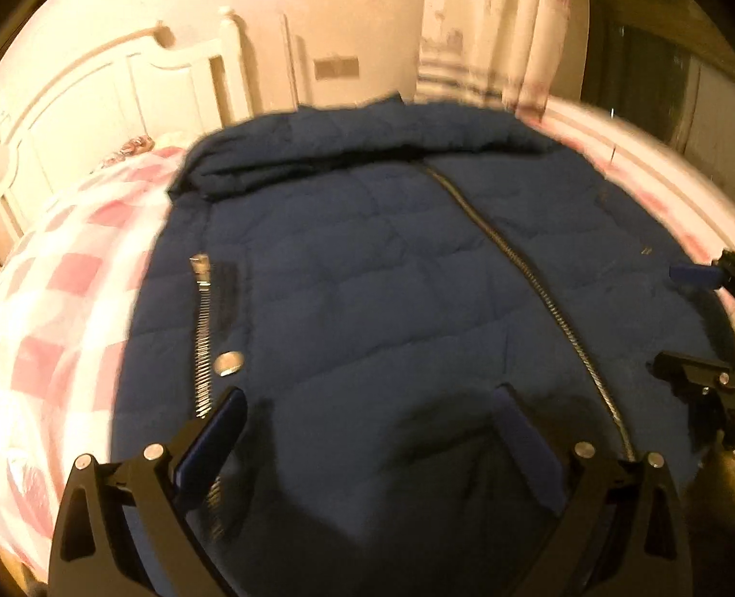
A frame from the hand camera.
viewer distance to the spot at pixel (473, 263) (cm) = 16.4
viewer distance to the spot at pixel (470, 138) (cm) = 26.8
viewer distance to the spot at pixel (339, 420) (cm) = 11.0
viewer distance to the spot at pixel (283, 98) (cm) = 93.9
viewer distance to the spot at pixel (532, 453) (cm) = 7.2
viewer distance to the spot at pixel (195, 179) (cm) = 24.5
